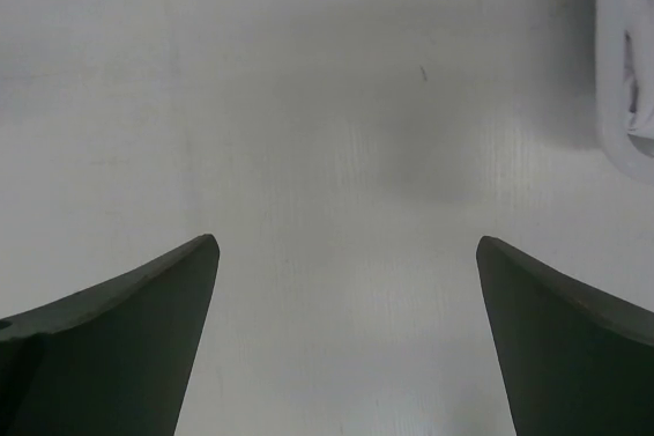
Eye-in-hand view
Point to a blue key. not in frame
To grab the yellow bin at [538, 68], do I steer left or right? no yellow bin in view
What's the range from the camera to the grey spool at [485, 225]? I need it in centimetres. not in frame
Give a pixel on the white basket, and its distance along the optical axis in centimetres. [609, 29], 23.4 centimetres
